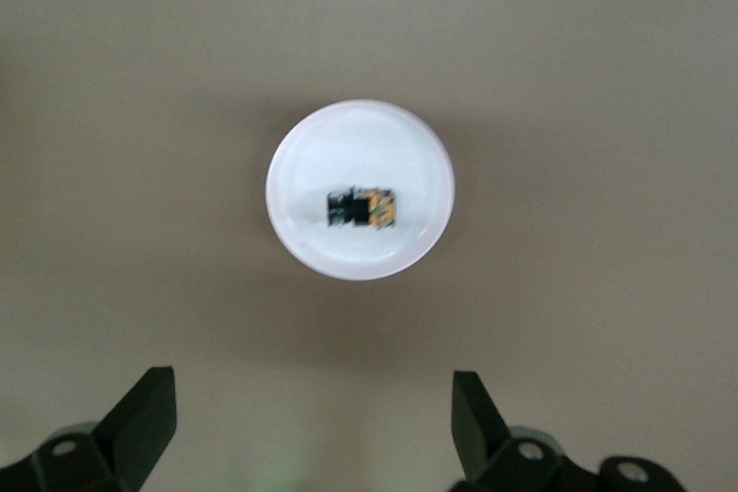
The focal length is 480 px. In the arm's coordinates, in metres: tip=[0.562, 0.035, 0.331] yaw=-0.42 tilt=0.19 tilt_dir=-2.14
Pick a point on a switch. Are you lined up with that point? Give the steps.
Switch: at (366, 208)
Where the gripper would land: (344, 171)
Error right in the image ≈ 0.022 m
Error up in the image ≈ -0.032 m
Image right, in the arm's axes = (cos(yaw), sin(yaw)) = (cos(-0.42), sin(-0.42)) = (0.913, -0.408)
Image up, in the arm's axes = (-sin(yaw), cos(yaw)) = (0.408, 0.913)
Move = error right · image right + error up · image up = 0.022 · (0.913, -0.408) + (-0.032) · (0.408, 0.913) = (0.007, -0.038) m
Target = tip + move = (0.562, 0.035) + (0.007, -0.038) = (0.569, -0.003) m
Distance to move = √(0.007² + (-0.038)²) = 0.039 m
Lined up (within 0.02 m)? 0.039 ≥ 0.02, so no
